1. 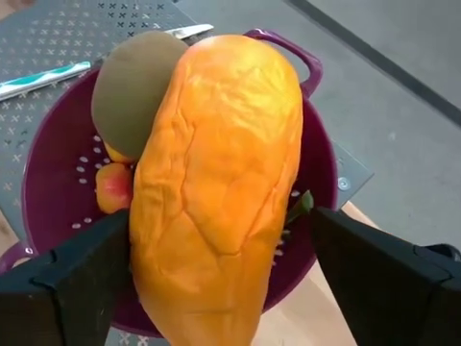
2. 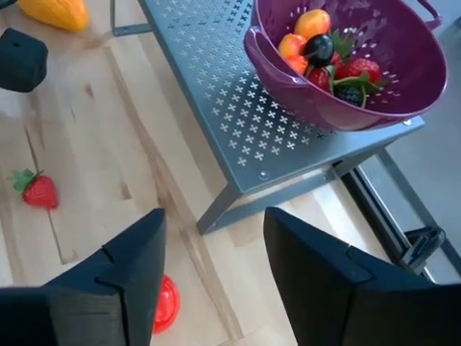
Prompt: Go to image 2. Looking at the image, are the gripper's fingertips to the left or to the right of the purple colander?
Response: left

